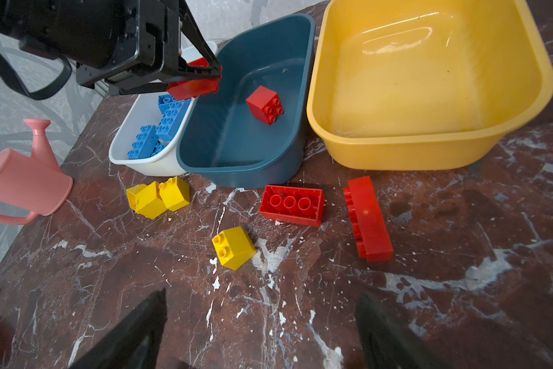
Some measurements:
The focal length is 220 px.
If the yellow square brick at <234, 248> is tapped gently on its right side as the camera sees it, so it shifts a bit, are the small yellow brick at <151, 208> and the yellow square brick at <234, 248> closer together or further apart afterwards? closer together
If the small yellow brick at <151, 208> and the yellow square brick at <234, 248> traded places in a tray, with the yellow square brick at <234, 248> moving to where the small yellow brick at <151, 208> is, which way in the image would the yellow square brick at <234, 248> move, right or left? left
